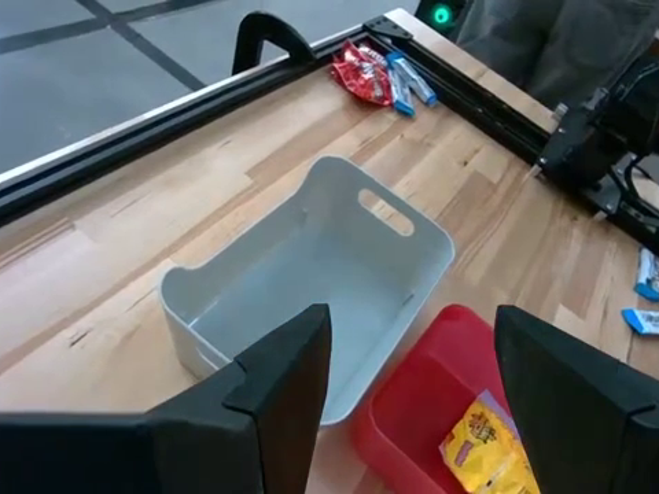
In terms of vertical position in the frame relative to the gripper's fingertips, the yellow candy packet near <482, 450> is further down.
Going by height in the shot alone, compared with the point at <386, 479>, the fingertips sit higher.
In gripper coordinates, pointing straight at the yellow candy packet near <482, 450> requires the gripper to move down.
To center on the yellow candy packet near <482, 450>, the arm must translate right.
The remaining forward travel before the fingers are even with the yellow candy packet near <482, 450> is 7 in.
